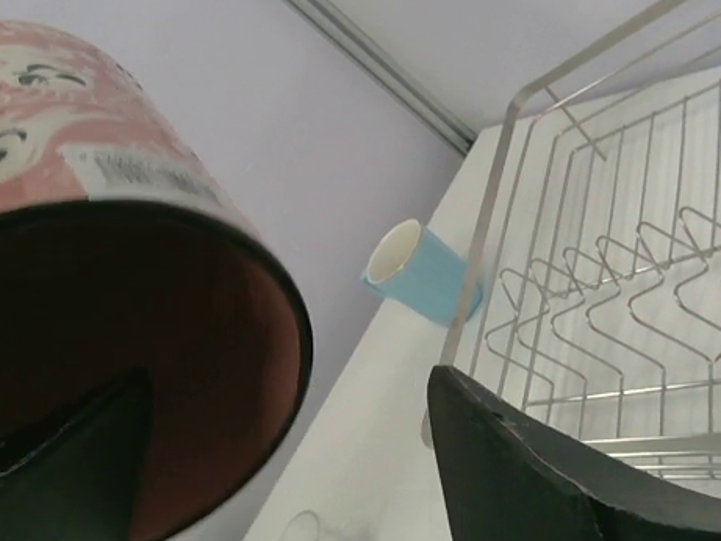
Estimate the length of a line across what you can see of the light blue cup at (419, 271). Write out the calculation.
Actual size ≈ 7.8 cm
Edge pixels: (404, 301), (437, 236)
Size in the image = √((437 − 404)² + (301 − 236)²) = 73 px
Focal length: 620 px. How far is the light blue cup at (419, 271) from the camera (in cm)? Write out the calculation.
Depth = focal length × actual size / size in the image = 620 × 7.8 / 73 = 66.2 cm
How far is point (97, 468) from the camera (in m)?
0.109
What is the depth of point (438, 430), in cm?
13.9
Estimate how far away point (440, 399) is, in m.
0.139
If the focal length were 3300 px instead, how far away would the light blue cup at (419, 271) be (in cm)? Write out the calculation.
Depth = focal length × actual size / size in the image = 3300 × 7.8 / 73 = 352.6 cm
